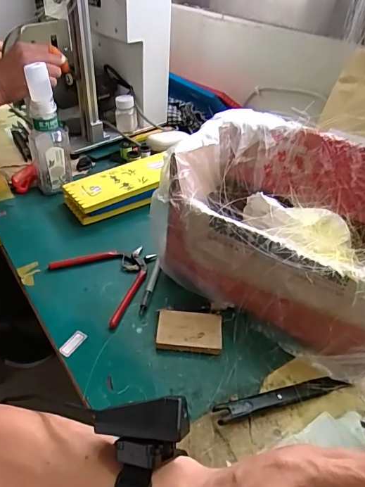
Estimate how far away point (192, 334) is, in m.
0.449
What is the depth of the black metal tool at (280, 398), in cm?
39.1
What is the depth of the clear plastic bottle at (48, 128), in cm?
65.6
